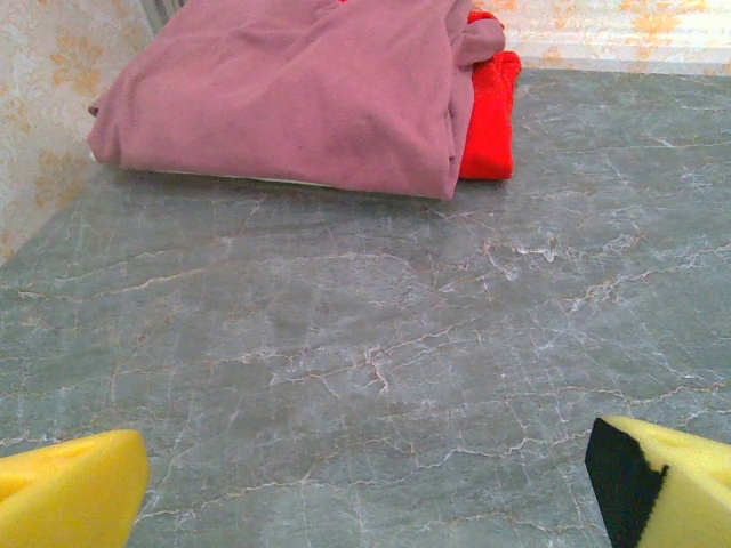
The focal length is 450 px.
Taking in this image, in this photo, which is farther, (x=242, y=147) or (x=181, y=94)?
(x=181, y=94)

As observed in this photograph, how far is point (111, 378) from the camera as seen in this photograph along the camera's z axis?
201mm

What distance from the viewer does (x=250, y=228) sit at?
0.853 feet

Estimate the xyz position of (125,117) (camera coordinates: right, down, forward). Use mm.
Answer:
(-144, -97, 274)

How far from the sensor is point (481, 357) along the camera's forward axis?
0.194 m

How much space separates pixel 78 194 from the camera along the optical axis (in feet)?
0.969

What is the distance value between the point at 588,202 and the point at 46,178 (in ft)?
1.239

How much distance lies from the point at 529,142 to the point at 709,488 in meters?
0.272

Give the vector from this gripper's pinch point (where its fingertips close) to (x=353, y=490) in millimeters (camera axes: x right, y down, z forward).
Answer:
(-4, 43, 69)

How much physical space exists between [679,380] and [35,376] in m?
0.279

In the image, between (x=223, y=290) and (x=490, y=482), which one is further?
(x=223, y=290)

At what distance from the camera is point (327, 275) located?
0.761ft

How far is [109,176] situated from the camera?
307mm

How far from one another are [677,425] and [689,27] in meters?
0.341

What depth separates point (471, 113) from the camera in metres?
0.256

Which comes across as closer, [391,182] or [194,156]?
[391,182]

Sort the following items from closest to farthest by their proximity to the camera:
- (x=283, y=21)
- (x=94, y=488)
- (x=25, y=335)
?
(x=94, y=488)
(x=25, y=335)
(x=283, y=21)

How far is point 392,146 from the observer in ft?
0.752

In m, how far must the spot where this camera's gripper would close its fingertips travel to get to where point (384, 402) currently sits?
0.092

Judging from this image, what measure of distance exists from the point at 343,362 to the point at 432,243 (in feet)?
0.278

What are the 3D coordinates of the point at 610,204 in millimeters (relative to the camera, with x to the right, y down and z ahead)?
(142, -40, 253)

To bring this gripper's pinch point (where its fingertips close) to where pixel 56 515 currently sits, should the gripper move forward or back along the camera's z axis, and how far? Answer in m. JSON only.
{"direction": "back", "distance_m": 0.025}

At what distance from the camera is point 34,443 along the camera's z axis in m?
0.182

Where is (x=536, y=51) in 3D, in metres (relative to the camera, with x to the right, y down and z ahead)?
(0.153, -0.193, 0.386)

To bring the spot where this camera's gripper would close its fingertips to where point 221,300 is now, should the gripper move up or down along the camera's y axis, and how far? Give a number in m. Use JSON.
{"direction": "up", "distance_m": 0.022}

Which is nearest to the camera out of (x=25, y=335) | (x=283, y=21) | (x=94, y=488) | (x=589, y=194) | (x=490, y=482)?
(x=94, y=488)

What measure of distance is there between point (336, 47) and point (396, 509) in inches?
9.85
